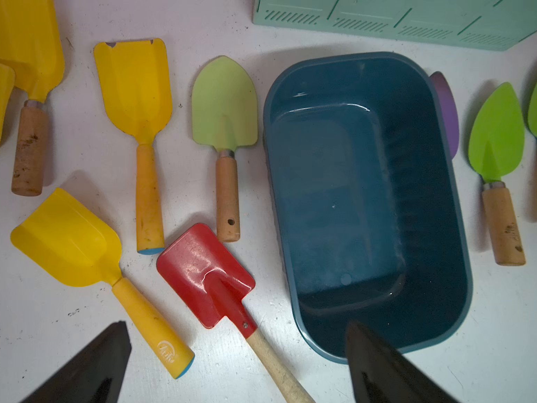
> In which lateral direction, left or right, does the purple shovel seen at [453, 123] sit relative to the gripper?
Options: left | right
right
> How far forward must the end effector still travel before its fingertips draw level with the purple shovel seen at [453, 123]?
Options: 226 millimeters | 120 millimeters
226 millimeters
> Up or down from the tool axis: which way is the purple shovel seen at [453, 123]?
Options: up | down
up
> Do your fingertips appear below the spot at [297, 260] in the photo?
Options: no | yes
yes
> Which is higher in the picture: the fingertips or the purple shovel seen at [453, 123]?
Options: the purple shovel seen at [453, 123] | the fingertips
the purple shovel seen at [453, 123]
